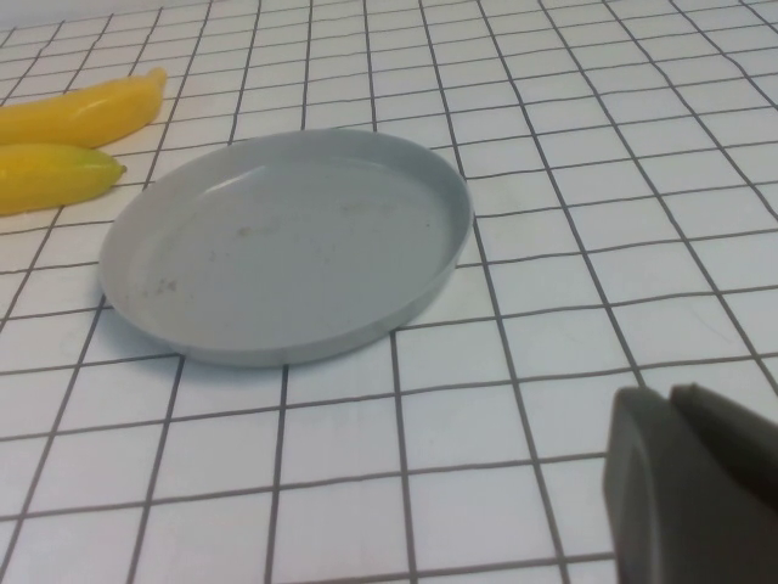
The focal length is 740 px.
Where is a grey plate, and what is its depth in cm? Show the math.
Position in the image: (285, 248)
Edge pixels: (104, 285), (472, 211)
Size in pixels = √((472 − 104)² + (285 − 211)²) = 375 px
True size ≈ 18.6 cm
Distance = focal length × true size ÷ size in pixels = 740 × 18.6 ÷ 375 = 36.7 cm
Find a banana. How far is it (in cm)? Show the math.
Position in the image: (41, 175)
Edge pixels: (63, 145), (63, 203)
Size in pixels = 203 − 145 = 58 px
True size ≈ 3.5 cm
Distance = focal length × true size ÷ size in pixels = 740 × 3.5 ÷ 58 = 44.7 cm
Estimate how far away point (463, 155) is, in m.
0.452
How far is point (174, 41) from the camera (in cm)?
64.7
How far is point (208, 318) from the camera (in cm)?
35.6
